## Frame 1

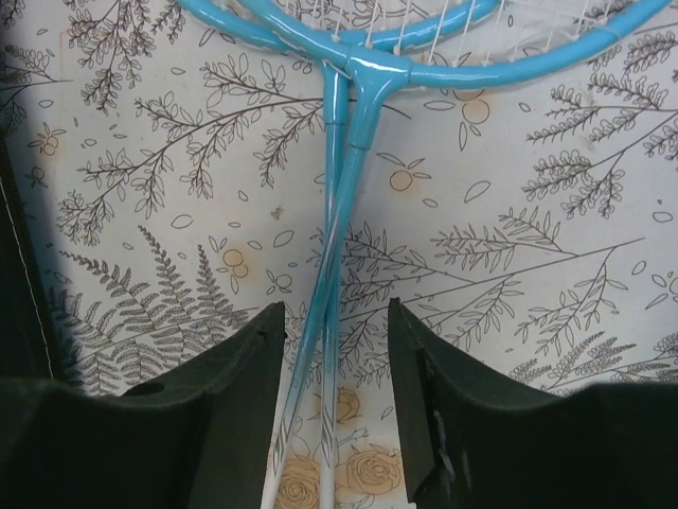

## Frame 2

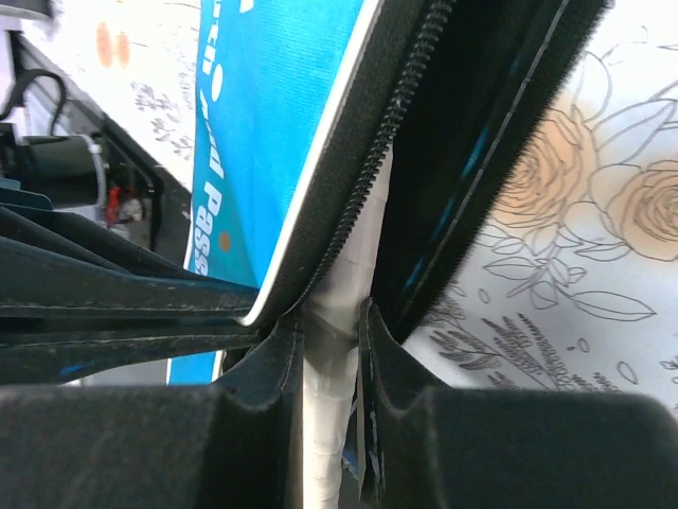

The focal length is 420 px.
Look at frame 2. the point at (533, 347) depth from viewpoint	14.1 centimetres
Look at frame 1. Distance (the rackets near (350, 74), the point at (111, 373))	17.9 centimetres
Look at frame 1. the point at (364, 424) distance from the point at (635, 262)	13.3 centimetres
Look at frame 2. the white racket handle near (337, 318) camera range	13.5 centimetres
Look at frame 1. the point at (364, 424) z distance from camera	19.4 centimetres
